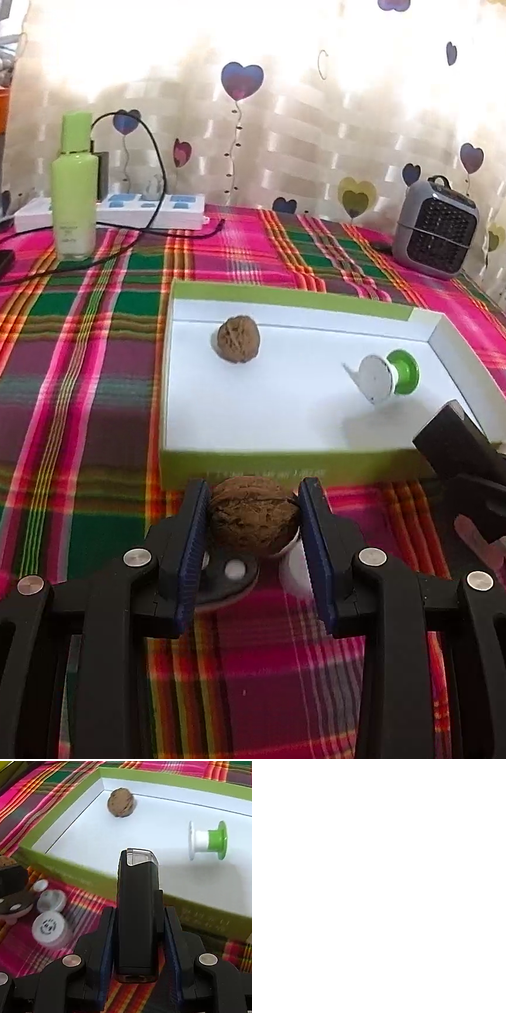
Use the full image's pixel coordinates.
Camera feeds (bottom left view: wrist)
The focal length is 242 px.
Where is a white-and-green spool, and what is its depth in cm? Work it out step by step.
Position in the image: (207, 839)
Edge pixels: (188, 840), (227, 840)
Span in pixels = 227 − 188 = 39 px
Actual span ≈ 3.2 cm
Depth = focal length × actual span / span in pixels = 242 × 3.2 / 39 = 19.9 cm
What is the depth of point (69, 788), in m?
0.32
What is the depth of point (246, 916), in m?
0.13
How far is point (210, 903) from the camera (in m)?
0.18
